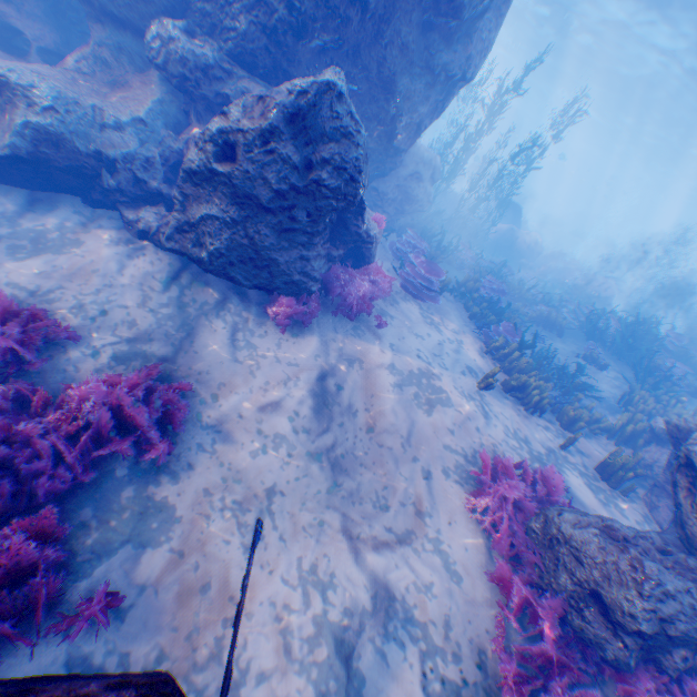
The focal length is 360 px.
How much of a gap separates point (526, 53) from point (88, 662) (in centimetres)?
4835

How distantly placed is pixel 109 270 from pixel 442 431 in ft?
21.6

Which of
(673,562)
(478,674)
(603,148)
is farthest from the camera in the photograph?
(603,148)

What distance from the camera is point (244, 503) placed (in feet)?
14.7

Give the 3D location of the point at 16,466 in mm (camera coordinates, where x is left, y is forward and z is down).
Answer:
(3238, 3455, 1151)

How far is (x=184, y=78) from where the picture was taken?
6.90 m

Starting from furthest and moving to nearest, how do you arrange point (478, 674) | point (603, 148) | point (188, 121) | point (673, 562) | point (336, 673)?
point (603, 148), point (188, 121), point (673, 562), point (478, 674), point (336, 673)

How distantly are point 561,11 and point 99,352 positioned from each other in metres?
33.4

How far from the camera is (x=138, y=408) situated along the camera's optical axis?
4281 millimetres

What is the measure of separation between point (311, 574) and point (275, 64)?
352 inches

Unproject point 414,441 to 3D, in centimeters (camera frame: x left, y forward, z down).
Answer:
(-115, 623, 162)

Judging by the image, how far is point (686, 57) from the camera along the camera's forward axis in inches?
761

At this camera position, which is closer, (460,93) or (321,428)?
(321,428)

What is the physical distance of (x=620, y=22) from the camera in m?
20.1

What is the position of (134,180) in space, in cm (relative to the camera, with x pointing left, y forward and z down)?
(400, 662, -315)

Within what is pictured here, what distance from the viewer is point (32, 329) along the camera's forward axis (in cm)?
471

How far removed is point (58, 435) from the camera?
390 cm

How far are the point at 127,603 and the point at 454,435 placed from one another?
5.30 m

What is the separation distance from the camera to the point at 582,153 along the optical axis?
64298 millimetres

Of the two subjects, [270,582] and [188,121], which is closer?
[270,582]

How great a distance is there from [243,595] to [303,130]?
570cm

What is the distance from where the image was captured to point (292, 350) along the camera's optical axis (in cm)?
661

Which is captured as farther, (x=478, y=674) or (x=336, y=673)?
(x=478, y=674)
